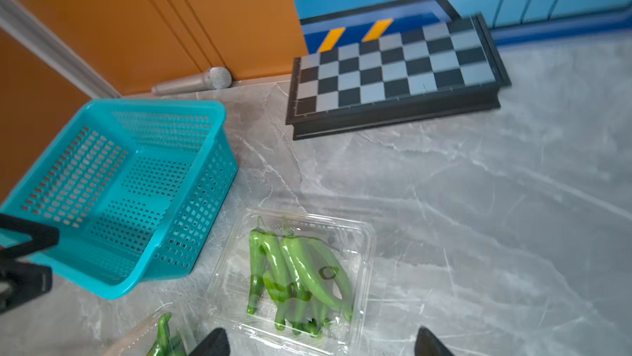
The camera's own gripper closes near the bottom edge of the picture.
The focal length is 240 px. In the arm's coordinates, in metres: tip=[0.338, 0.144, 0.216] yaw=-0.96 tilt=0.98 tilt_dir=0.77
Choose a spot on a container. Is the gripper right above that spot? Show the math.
Container: at (349, 236)
Where the gripper would land: (362, 344)
Gap right in the image: about -0.008 m
Gap up in the image: about 0.120 m
Image right, in the arm's axes = (cos(yaw), sin(yaw)) = (cos(-0.96), sin(-0.96)) = (0.574, -0.819)
Image up, in the arm's axes = (-sin(yaw), cos(yaw)) = (0.819, 0.574)
Move = gap right * image right + gap up * image up = -0.008 * (0.574, -0.819) + 0.120 * (0.819, 0.574) = (0.094, 0.075) m
Target = tip + move = (0.338, 0.144) + (0.094, 0.075) = (0.432, 0.219) m
Length of the move = sqrt(0.094^2 + 0.075^2) = 0.120 m
Lined up (within 0.02 m)? 0.120 >= 0.02, so no
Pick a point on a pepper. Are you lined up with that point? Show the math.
Pepper: at (299, 255)
Where the gripper would land: (362, 344)
Gap right in the image: about -0.056 m
Gap up in the image: about 0.080 m
Image right, in the arm's axes = (cos(yaw), sin(yaw)) = (cos(-0.96), sin(-0.96)) = (0.574, -0.819)
Image up, in the arm's axes = (-sin(yaw), cos(yaw)) = (0.819, 0.574)
Move = gap right * image right + gap up * image up = -0.056 * (0.574, -0.819) + 0.080 * (0.819, 0.574) = (0.033, 0.092) m
Target = tip + move = (0.338, 0.144) + (0.033, 0.092) = (0.371, 0.236) m
Length of the move = sqrt(0.033^2 + 0.092^2) = 0.098 m
Lined up (within 0.02 m)? 0.098 >= 0.02, so no
